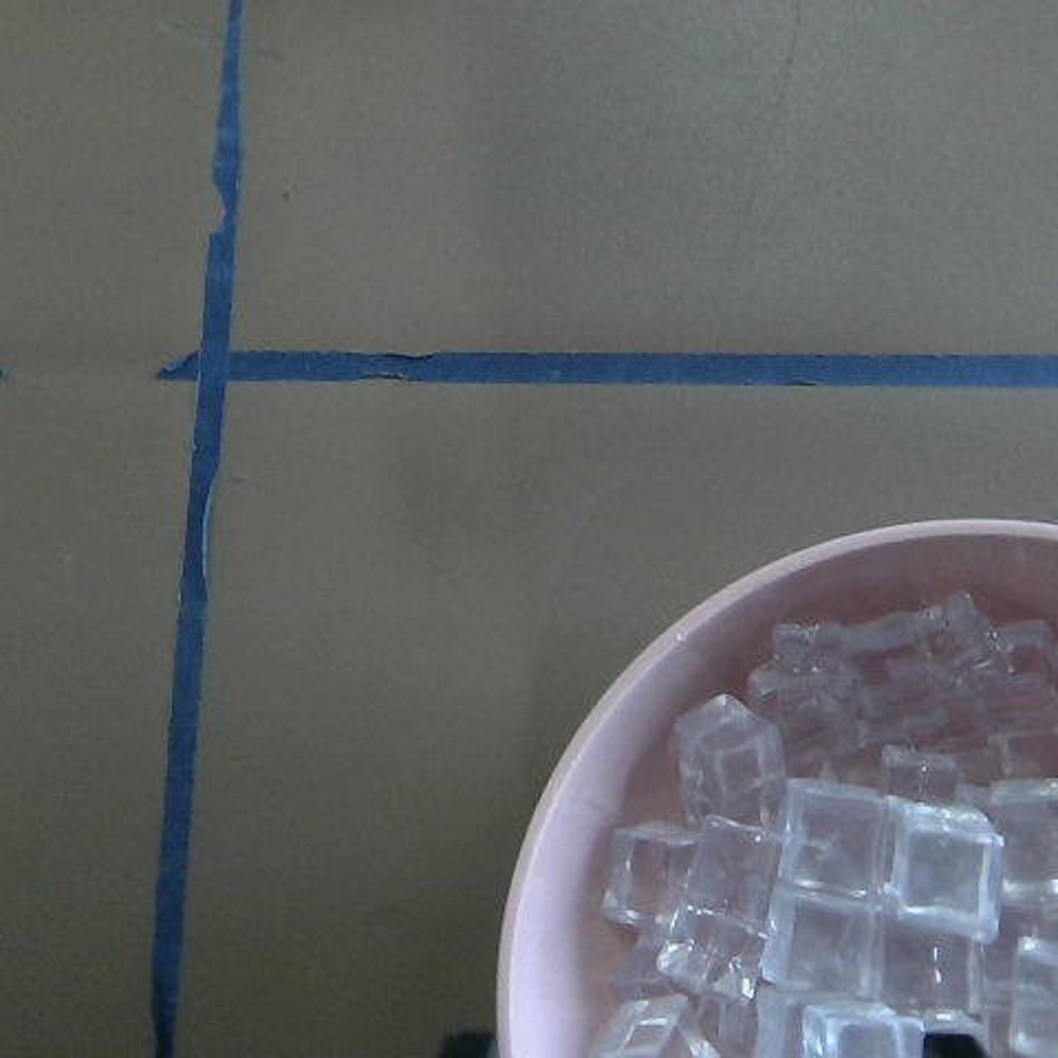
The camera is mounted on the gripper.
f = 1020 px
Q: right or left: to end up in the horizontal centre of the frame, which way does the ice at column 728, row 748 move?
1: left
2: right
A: 1: left
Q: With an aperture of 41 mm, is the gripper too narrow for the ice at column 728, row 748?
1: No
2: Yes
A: 1: No
